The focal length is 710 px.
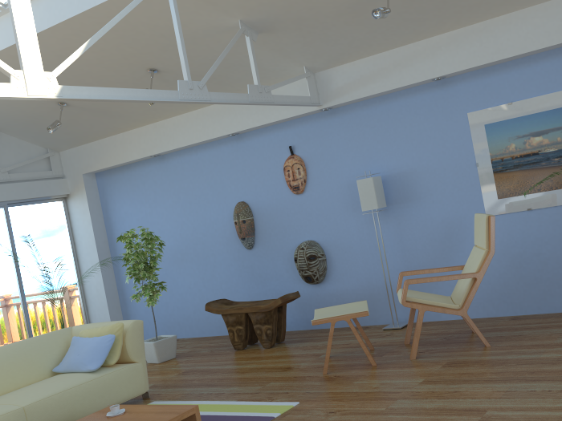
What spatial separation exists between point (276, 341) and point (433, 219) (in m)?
1.97

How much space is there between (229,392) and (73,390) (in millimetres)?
1143

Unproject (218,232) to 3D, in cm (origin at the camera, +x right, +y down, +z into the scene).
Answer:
(-70, 25, 811)

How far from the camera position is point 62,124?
27.4 ft

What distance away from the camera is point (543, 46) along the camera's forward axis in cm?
566

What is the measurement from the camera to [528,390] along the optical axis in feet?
13.5

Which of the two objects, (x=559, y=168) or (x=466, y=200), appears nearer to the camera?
(x=559, y=168)

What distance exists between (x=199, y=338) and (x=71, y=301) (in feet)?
6.22

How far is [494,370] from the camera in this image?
15.3 ft

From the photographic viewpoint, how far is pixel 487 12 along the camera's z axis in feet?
19.0

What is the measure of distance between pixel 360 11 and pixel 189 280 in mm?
3963

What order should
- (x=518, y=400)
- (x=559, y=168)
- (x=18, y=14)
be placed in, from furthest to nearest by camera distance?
(x=559, y=168) → (x=18, y=14) → (x=518, y=400)

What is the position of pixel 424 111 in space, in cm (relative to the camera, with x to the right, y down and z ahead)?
(132, -92, 652)

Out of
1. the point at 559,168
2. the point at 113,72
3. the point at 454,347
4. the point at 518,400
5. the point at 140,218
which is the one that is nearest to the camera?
the point at 518,400

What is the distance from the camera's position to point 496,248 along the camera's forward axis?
6.27 metres

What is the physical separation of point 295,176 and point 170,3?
8.14ft

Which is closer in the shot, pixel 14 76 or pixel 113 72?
pixel 14 76

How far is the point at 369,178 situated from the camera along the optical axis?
6636 mm

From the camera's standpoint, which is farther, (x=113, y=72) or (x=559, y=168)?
(x=113, y=72)

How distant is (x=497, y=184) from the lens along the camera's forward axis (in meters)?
6.19

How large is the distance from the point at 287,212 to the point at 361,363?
7.72 ft

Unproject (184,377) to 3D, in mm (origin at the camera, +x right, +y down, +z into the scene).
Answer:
(-859, 1487, 6370)

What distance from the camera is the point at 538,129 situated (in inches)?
234
